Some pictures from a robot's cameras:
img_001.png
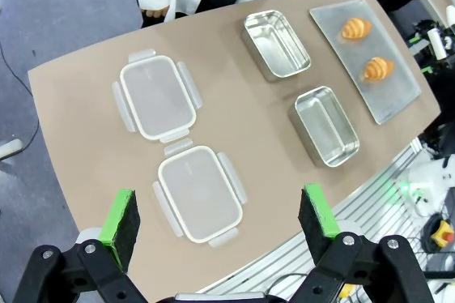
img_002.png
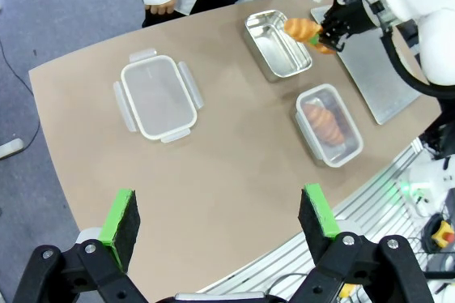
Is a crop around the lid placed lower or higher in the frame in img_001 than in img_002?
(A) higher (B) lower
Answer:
B
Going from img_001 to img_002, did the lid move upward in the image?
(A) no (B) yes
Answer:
B
